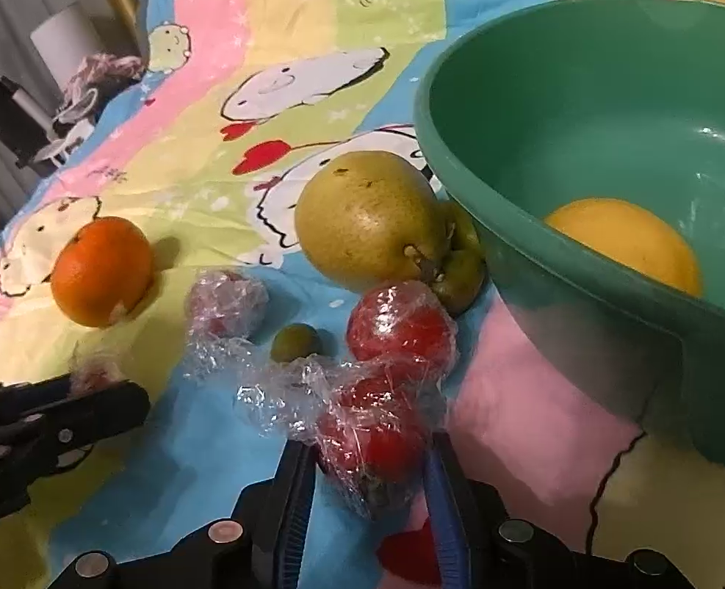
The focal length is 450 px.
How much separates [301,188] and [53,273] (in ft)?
0.502

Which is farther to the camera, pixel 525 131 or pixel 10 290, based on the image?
pixel 10 290

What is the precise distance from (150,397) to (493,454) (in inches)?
5.65

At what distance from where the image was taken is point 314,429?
111mm

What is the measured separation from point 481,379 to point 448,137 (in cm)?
7.6

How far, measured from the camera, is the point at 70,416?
13.2 cm

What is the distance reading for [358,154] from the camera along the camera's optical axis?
159 millimetres

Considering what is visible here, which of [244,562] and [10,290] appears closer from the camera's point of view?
[244,562]

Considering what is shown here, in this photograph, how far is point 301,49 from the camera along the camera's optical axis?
1.547 feet

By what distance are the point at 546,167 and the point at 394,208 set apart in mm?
84

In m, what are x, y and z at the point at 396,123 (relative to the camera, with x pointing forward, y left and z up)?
(0.277, -0.021, 0.110)

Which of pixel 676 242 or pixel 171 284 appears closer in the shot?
pixel 676 242

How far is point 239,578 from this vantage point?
6.6 centimetres

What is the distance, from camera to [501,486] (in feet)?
0.376

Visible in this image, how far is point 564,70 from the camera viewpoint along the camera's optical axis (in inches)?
6.86

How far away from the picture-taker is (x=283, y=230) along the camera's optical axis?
0.229m

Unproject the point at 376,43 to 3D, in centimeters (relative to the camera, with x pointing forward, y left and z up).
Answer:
(43.8, -1.4, 27.2)

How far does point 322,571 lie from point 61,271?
0.672ft

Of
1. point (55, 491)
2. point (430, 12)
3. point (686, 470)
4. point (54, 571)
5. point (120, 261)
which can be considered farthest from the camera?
point (430, 12)

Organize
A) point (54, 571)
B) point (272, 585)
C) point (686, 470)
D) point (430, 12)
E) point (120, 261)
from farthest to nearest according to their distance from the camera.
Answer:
point (430, 12), point (120, 261), point (54, 571), point (686, 470), point (272, 585)

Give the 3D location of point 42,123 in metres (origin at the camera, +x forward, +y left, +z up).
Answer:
(1.061, 0.972, 0.546)

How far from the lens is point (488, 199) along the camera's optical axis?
0.084 meters

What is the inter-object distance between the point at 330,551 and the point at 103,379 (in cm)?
11.2
